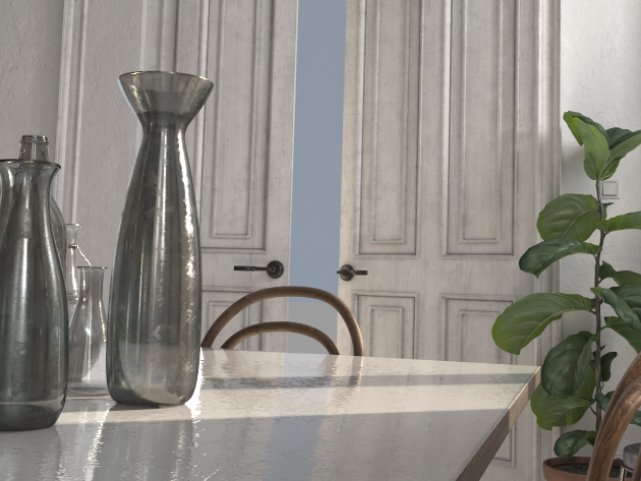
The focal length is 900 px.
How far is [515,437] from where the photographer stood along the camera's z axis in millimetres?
3760

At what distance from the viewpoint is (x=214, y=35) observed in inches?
168

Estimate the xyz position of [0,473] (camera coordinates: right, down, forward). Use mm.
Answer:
(-233, 170, 662)

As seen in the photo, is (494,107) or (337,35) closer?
(494,107)

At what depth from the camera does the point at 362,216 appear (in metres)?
4.36

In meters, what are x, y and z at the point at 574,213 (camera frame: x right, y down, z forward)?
(0.98, -0.11, 3.49)

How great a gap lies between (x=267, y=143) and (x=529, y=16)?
1.29 metres

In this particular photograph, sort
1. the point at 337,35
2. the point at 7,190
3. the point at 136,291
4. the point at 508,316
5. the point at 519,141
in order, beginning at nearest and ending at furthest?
1. the point at 7,190
2. the point at 136,291
3. the point at 508,316
4. the point at 519,141
5. the point at 337,35

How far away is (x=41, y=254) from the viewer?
0.86 metres

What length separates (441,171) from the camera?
4.05 m

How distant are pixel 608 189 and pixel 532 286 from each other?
497 millimetres

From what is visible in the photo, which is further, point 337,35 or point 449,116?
point 337,35

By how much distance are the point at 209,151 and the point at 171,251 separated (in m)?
3.25

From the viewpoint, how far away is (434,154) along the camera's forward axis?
409 cm

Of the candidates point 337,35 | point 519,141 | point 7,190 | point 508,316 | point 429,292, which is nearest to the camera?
point 7,190

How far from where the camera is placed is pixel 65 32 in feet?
14.5

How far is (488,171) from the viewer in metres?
3.93

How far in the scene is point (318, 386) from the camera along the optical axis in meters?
1.29

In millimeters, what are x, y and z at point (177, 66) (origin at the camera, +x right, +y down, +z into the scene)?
(-685, -833, 4276)

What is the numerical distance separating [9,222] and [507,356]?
3.20 metres

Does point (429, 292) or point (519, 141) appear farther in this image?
point (429, 292)

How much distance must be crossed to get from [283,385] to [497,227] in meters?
2.73

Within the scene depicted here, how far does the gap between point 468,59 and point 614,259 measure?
43.0 inches
